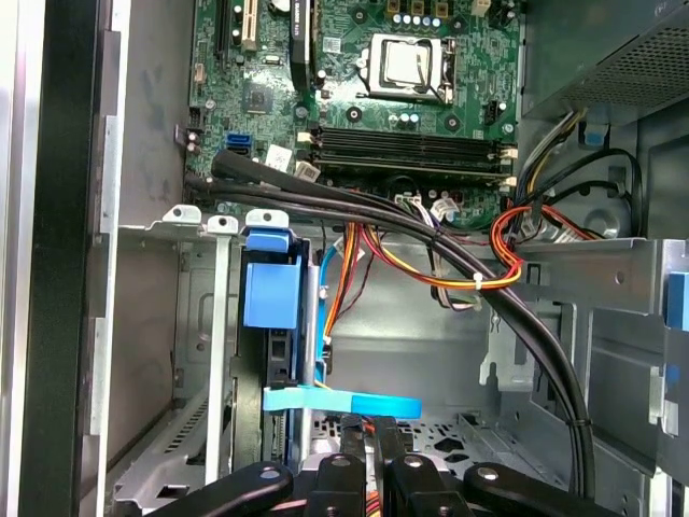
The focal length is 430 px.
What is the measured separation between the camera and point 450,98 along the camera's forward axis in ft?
1.04

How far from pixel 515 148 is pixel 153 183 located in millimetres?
249

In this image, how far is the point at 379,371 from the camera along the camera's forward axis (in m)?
0.33

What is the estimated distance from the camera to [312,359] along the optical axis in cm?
18.6

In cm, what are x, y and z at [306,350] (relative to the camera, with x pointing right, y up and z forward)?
(-1.7, -3.7, 18.5)

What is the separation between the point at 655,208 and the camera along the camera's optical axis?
32.1cm

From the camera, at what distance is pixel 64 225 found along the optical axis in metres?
0.15

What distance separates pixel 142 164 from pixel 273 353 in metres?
0.14

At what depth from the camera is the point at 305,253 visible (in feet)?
0.61

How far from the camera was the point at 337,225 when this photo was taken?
1.040ft

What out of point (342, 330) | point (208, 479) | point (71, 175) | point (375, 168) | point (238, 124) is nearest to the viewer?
point (71, 175)

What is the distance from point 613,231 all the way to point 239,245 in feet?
0.98

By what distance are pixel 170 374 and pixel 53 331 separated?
164 millimetres

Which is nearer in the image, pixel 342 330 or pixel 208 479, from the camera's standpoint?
pixel 208 479

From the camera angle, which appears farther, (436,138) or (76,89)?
(436,138)

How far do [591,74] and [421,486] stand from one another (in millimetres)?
267

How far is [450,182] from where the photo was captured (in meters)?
0.31

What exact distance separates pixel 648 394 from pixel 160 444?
23.6 centimetres

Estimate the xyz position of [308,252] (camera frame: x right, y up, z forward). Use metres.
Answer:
(-0.016, 0.005, 0.186)

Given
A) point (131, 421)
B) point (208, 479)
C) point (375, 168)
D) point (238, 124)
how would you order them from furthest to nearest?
point (238, 124), point (375, 168), point (131, 421), point (208, 479)

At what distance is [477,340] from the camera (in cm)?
33.9

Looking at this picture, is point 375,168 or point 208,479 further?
point 375,168

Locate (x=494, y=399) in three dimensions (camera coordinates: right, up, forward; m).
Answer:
(0.120, -0.108, 0.339)
